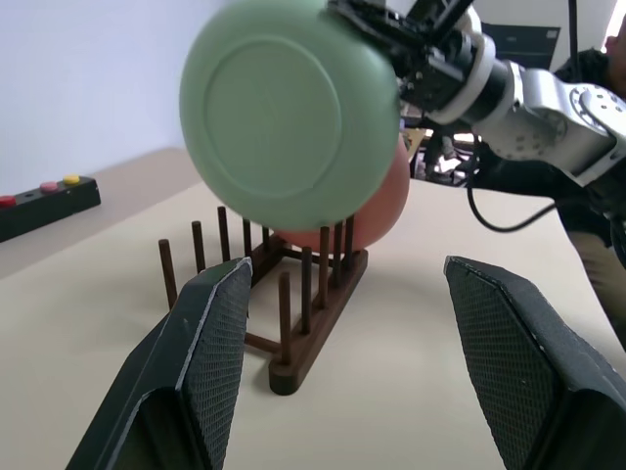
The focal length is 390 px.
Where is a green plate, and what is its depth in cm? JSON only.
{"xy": [290, 112], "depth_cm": 27.0}
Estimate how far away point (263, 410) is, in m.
0.264
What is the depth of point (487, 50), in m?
0.270
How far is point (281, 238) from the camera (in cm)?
44.8
